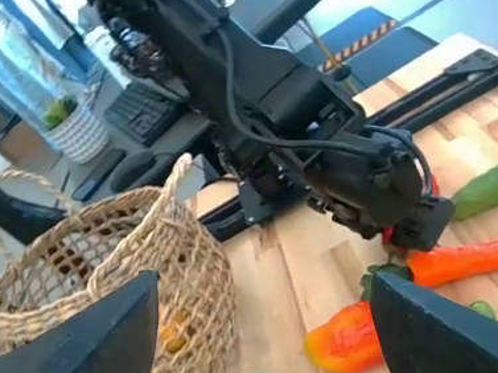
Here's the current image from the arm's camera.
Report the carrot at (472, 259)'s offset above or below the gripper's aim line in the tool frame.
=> Go 14.2 centimeters down.
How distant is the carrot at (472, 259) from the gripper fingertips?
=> 41.0 centimeters away.
